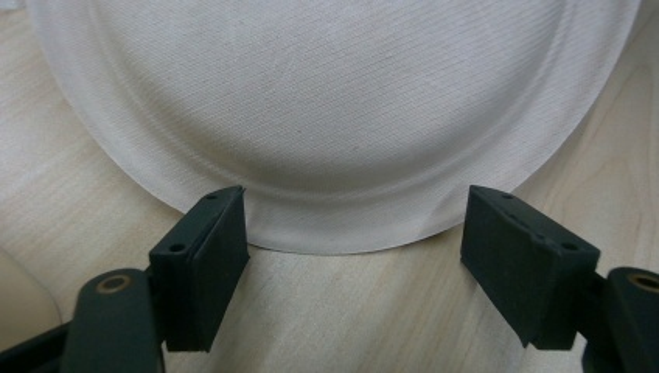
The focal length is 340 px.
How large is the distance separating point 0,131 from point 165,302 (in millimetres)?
125

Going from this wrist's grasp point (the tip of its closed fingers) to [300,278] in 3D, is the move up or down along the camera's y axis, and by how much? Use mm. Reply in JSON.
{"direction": "down", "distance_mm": 21}

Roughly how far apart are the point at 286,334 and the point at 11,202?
105 mm

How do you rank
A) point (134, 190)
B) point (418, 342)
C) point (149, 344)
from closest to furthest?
point (149, 344) < point (418, 342) < point (134, 190)

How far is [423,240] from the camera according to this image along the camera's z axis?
0.112m

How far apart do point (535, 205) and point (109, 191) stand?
0.492 feet

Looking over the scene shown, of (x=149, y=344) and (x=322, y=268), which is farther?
(x=322, y=268)

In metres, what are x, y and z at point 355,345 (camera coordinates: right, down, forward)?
(0.007, 0.045, 0.095)

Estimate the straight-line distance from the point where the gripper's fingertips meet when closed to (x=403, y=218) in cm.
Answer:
1.5

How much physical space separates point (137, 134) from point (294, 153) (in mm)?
55

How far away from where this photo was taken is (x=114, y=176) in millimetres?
120

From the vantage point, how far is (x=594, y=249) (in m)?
0.063

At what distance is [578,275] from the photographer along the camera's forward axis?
2.50 inches

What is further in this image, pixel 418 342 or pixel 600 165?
pixel 600 165

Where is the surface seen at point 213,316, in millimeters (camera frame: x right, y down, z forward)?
(-25, 27, 71)

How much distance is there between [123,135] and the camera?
0.113 metres

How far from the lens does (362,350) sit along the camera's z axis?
0.095 m

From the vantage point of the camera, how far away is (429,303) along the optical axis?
0.333 ft

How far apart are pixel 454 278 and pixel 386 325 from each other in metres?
0.026

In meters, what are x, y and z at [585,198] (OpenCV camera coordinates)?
(0.092, 0.004, 0.121)

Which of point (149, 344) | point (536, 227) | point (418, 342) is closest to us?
point (149, 344)

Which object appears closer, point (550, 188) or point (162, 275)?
point (162, 275)

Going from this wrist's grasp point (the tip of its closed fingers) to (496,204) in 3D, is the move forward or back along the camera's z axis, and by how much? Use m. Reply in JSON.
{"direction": "back", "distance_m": 0.032}

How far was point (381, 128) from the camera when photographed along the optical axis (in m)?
0.097

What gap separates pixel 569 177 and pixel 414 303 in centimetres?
7.8

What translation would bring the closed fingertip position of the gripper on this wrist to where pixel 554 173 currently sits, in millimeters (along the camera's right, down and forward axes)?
(75, -13, 12)

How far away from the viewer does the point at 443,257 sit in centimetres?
10.9
